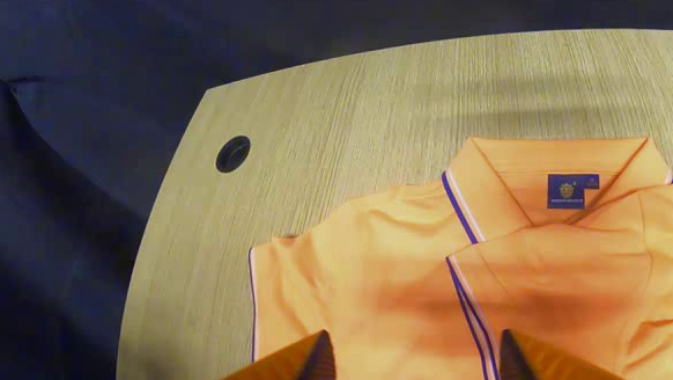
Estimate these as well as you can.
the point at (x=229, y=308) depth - 13.7 in.
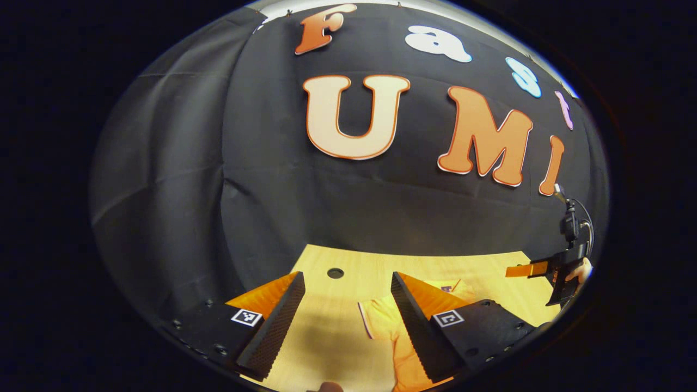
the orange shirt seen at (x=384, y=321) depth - 13.5 in.
